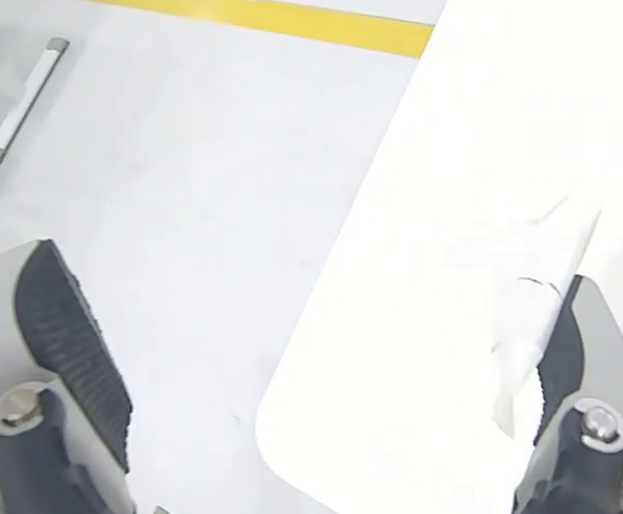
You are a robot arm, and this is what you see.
what is distance of the point at <343, 59> to the camera
Say it as you would aloud.

One hundred thirty centimetres

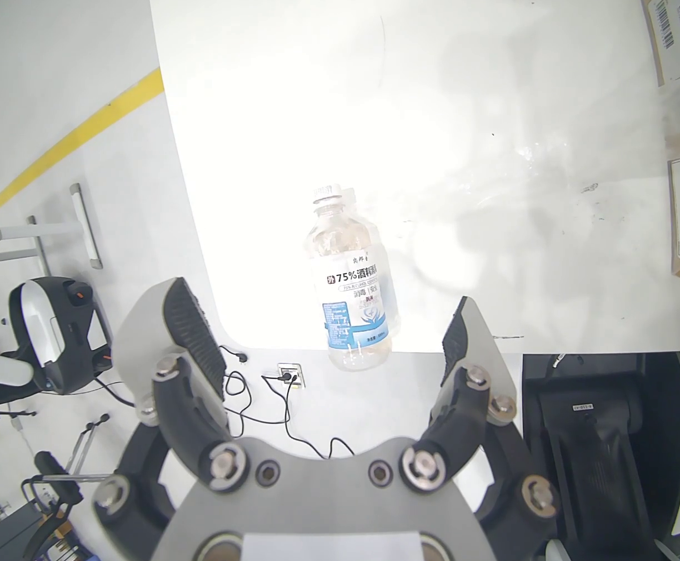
what is distance of the point at <61, 133> to the camera
Say it as you would aloud.

One hundred sixty-one centimetres

